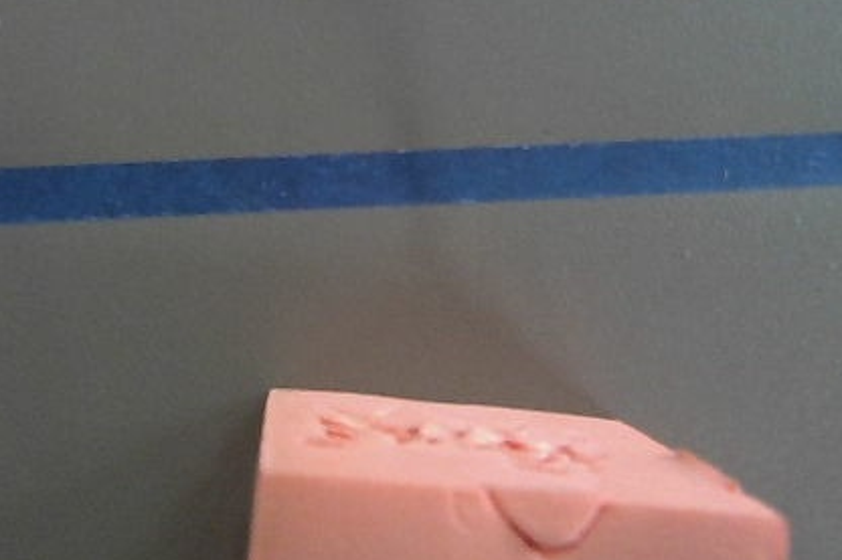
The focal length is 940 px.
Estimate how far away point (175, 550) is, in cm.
16.3
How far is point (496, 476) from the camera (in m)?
0.121
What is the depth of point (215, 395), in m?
0.165
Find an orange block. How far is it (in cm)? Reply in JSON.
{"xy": [502, 530], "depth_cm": 11.5}
